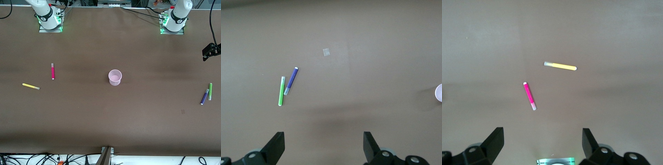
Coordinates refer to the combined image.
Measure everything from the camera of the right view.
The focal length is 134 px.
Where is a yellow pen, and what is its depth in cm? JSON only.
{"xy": [560, 66], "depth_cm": 54.0}
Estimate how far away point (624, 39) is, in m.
0.507
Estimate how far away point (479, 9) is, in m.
0.499
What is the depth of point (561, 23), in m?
0.501
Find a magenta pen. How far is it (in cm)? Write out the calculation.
Position in the image: (529, 96)
Endpoints: (524, 82), (535, 110)
Apparent size = sqrt((535 - 524)^2 + (110 - 82)^2) = 30 px
True size: about 13.5 cm
Distance from the camera = focal length * true size / apparent size = 134 * 13.5 / 30 = 60.3 cm
